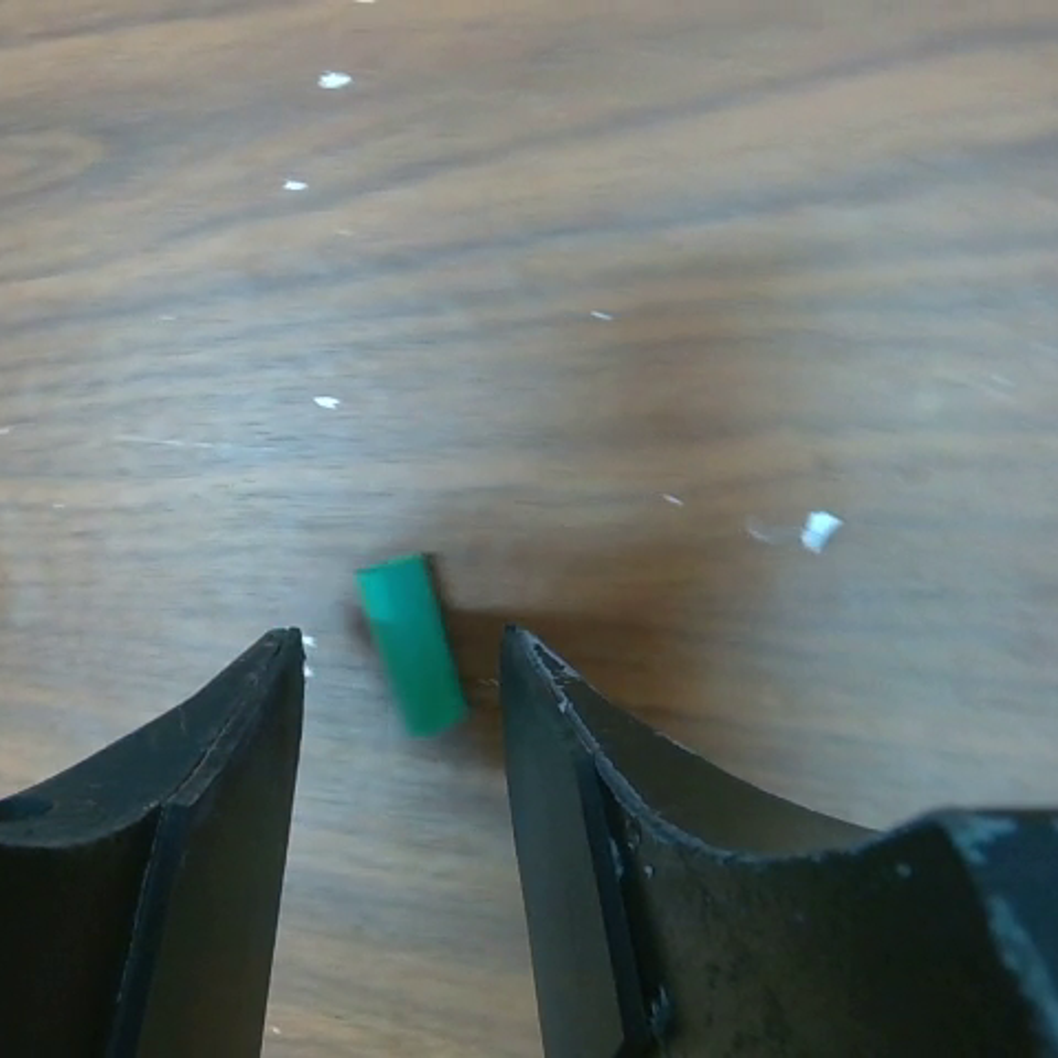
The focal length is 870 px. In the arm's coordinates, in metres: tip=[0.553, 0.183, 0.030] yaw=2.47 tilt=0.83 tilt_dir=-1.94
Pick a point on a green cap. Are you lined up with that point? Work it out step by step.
Green cap: pixel (411, 644)
Where the gripper would land if lowered straight down: (406, 640)
Gap right in the picture ≈ 0.001 m
Gap up in the picture ≈ 0.000 m
Picture right, in the arm's axes = (cos(yaw), sin(yaw)) = (cos(2.47), sin(2.47)) = (-0.783, 0.622)
Picture up, in the arm's axes = (-sin(yaw), cos(yaw)) = (-0.622, -0.783)
Move = gap right × picture right + gap up × picture up = 0.001 × (-0.783, 0.622) + 0.000 × (-0.622, -0.783) = (-0.001, 0.001) m
Target = tip + move = (0.553, 0.183) + (-0.001, 0.001) = (0.552, 0.184) m
Distance to move = √((-0.001)² + 0.001²) = 0.001 m
Lined up (within 0.02 m)? 0.001 < 0.02, so yes
